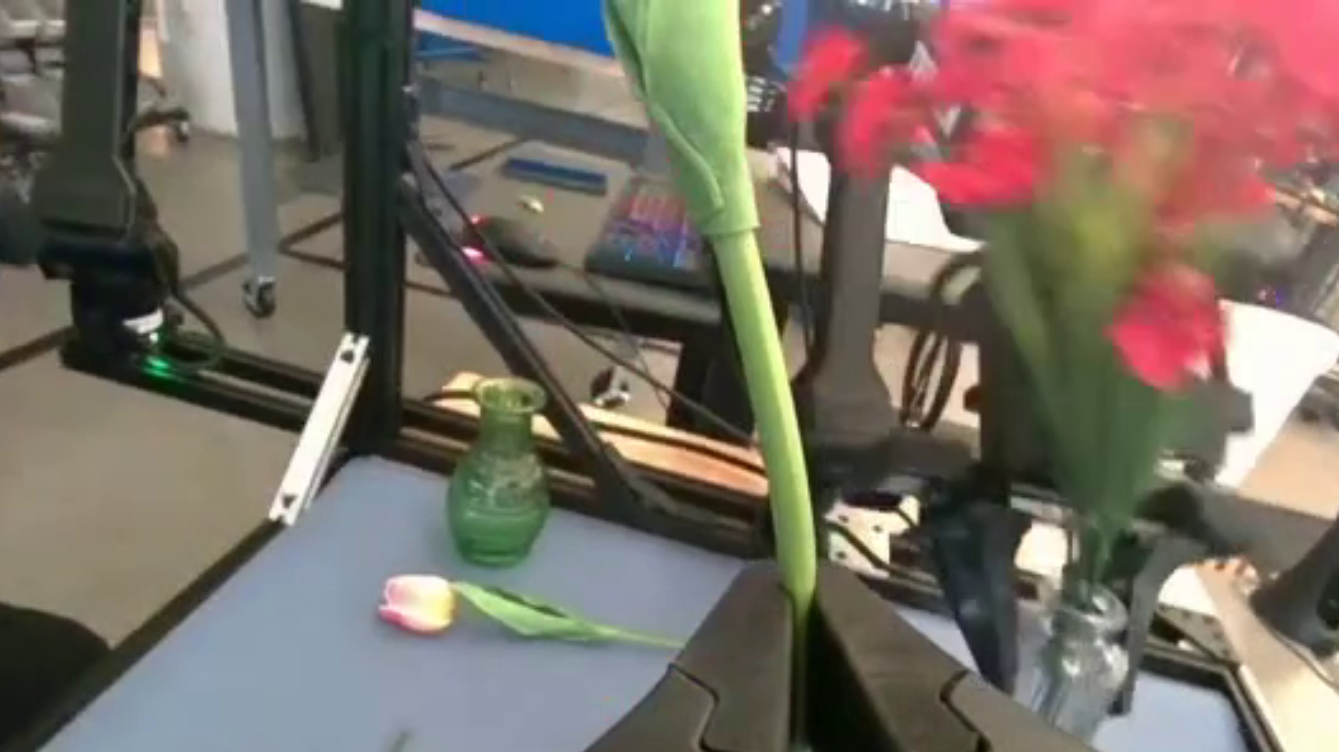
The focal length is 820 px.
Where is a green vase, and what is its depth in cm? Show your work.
Location: (499, 481)
Opposite edges: (497, 379), (497, 565)
Apparent size = 565 - 379 = 186 px
True size: about 13.7 cm
Distance from the camera = focal length * true size / apparent size = 820 * 13.7 / 186 = 60.4 cm
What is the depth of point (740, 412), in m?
1.003
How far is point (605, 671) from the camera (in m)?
0.541
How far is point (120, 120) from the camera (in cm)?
60.7
